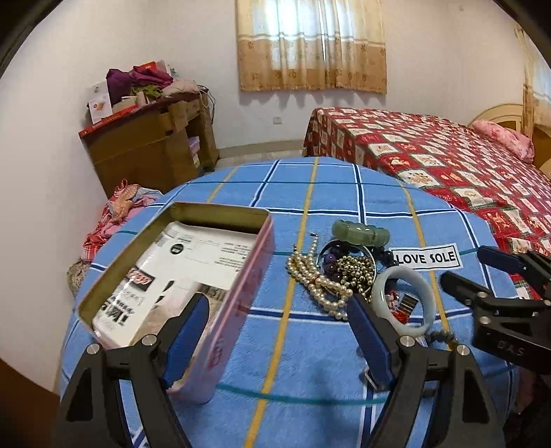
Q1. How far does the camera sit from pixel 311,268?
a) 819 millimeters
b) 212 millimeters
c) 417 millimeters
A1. b) 212 millimeters

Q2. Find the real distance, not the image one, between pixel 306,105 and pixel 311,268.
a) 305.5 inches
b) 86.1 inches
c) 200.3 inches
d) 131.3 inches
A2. b) 86.1 inches

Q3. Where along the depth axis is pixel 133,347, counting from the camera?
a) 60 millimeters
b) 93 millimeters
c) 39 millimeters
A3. a) 60 millimeters

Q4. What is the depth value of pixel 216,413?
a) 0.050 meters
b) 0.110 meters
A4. b) 0.110 meters

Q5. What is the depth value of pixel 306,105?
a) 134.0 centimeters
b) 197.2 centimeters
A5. b) 197.2 centimeters

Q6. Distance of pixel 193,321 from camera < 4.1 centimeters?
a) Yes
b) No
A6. b) No

